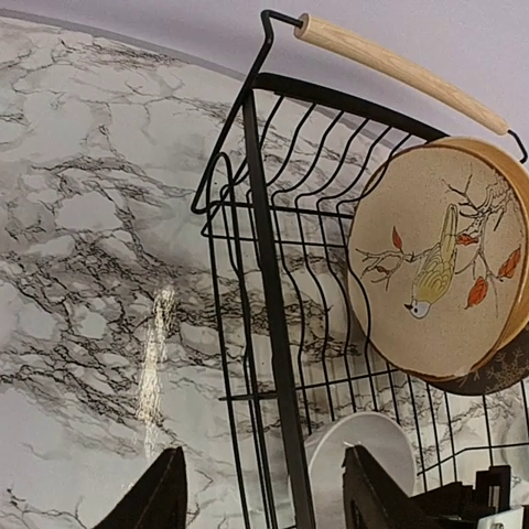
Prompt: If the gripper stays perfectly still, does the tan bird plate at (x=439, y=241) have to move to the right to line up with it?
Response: Nope

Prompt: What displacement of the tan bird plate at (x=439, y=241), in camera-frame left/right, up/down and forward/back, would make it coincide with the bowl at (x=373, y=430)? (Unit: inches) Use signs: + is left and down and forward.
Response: (1.9, 6.3, 0.5)

